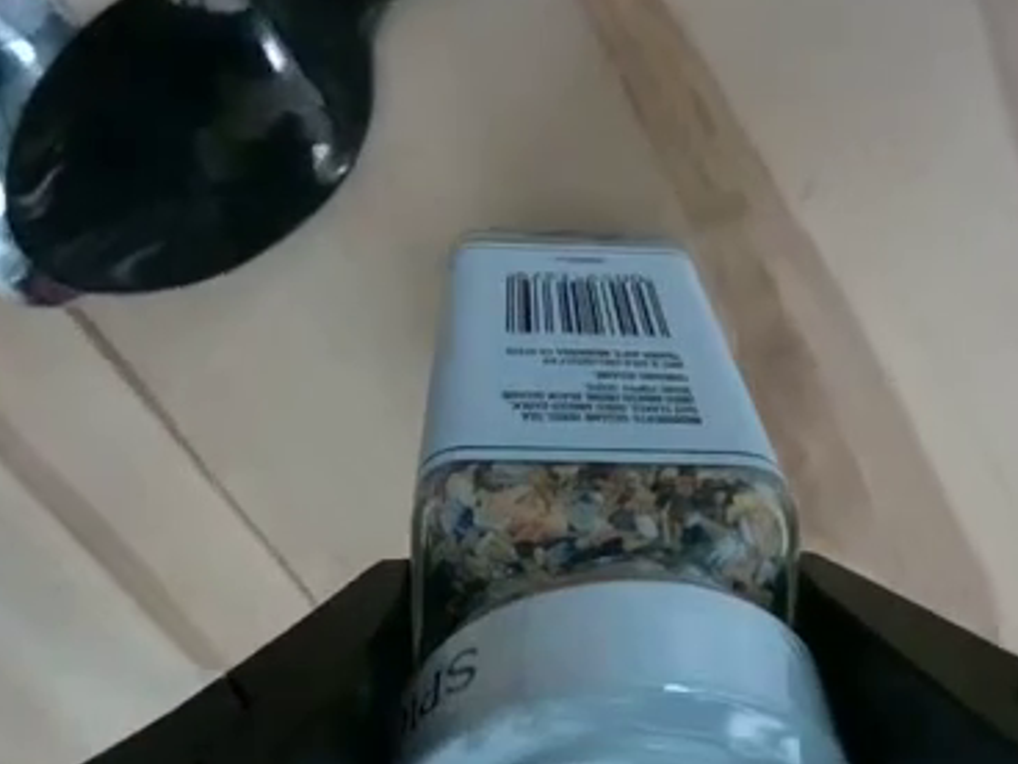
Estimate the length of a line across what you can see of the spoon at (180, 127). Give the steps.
Actual span: about 5.7 cm
Edge pixels: (20, 127), (366, 127)
Apparent span = 366 - 20 = 346 px
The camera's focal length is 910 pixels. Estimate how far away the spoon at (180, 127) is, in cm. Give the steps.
Depth = focal length * actual span / apparent span = 910 * 5.7 / 346 = 15.0 cm
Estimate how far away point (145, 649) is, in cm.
23.9
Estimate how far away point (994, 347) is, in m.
0.171
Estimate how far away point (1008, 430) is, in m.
0.179
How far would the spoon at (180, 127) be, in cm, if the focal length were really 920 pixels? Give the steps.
Depth = focal length * actual span / apparent span = 920 * 5.7 / 346 = 15.2 cm
